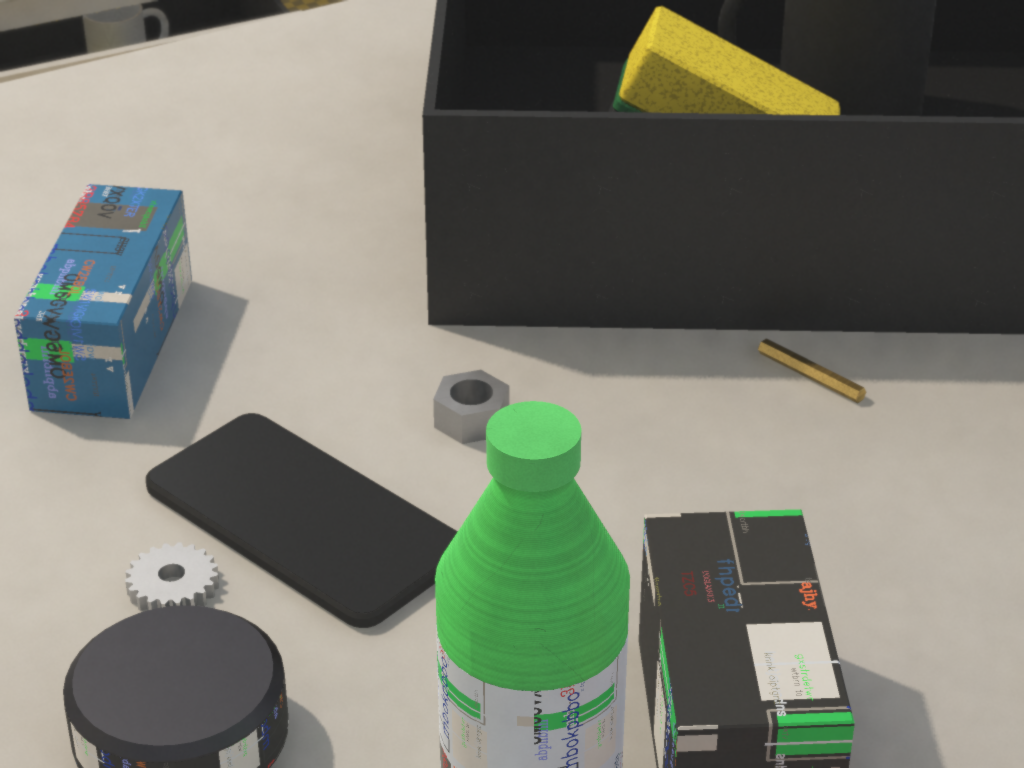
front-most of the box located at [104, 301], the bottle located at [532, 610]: the bottle
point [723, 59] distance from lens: 110.9 cm
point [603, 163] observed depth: 102.2 cm
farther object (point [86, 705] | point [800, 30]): point [800, 30]
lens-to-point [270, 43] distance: 132.4 cm
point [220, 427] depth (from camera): 100.0 cm
